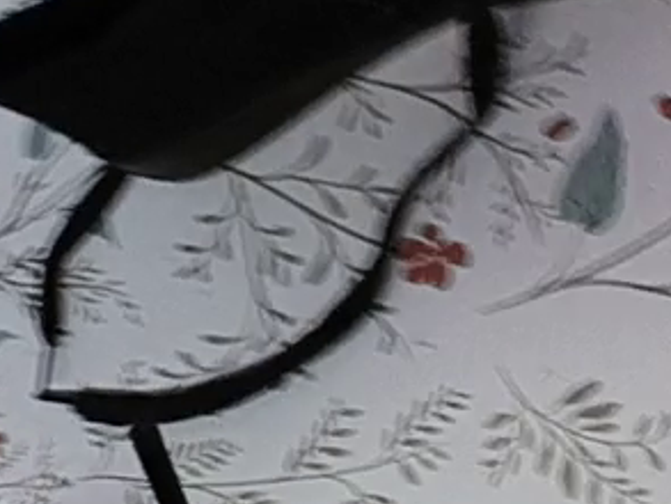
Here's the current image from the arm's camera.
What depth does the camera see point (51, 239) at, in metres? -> The depth is 0.266 m.
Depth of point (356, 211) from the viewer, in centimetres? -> Roughly 22.3 cm.
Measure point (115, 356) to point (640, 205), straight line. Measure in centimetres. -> Approximately 16.9 cm.
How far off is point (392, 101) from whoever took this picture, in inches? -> It's about 8.7 in away.
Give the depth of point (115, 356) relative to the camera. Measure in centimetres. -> 25.2 cm.
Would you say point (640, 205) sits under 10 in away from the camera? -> Yes.
